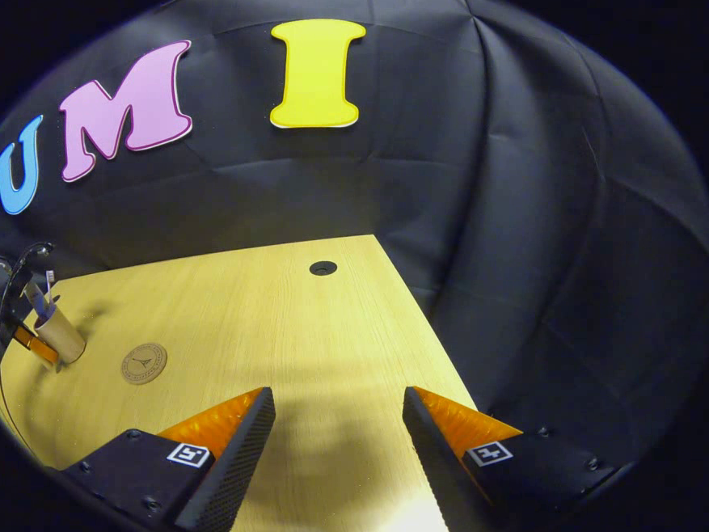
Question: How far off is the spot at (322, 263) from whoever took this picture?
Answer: 52.5 cm

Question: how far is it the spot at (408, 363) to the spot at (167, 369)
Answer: 33.8 cm

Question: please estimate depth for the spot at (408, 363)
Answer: 30.2 cm

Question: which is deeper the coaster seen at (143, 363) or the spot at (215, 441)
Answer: the coaster seen at (143, 363)

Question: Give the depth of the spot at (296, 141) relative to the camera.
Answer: 44.5 cm

